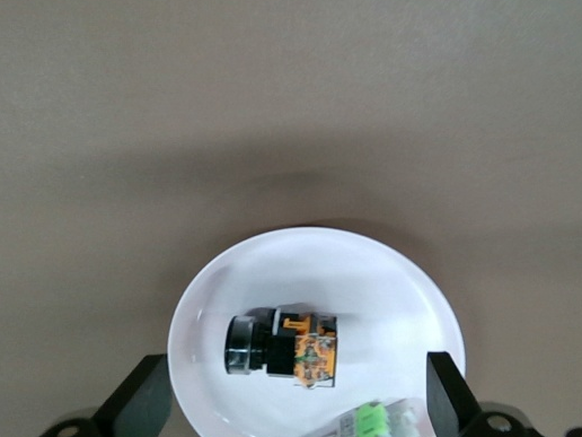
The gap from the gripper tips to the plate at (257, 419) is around 16.6 centimeters.
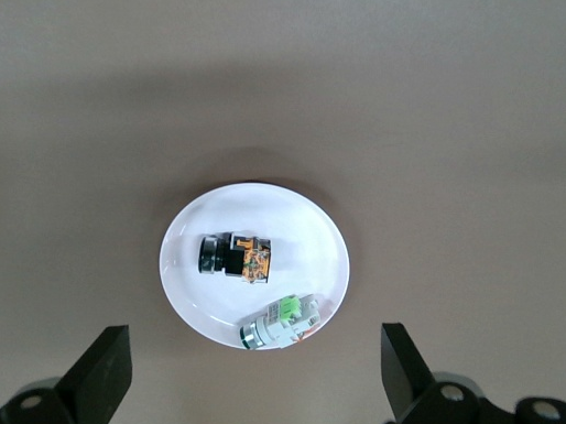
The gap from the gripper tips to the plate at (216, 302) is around 29.4 centimeters.
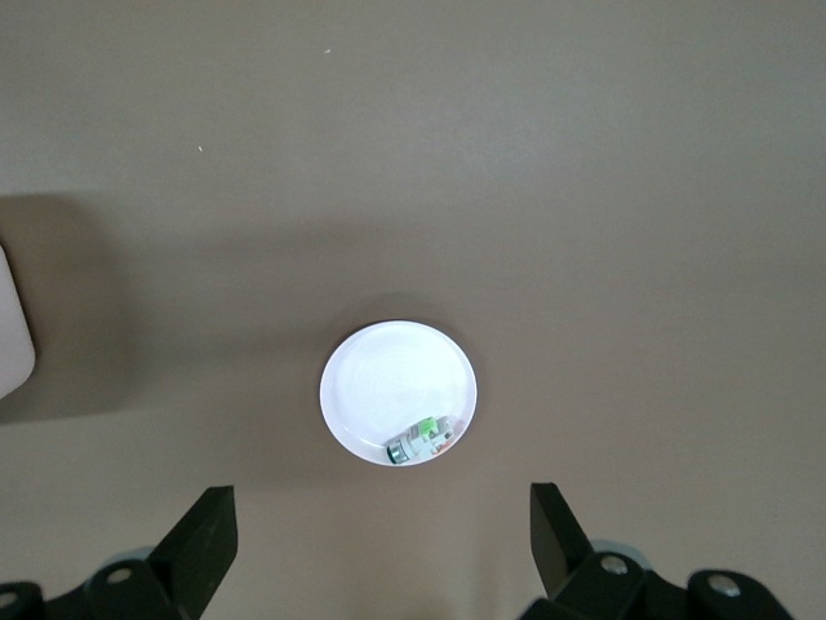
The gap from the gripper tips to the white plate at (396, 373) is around 43.2 centimeters.
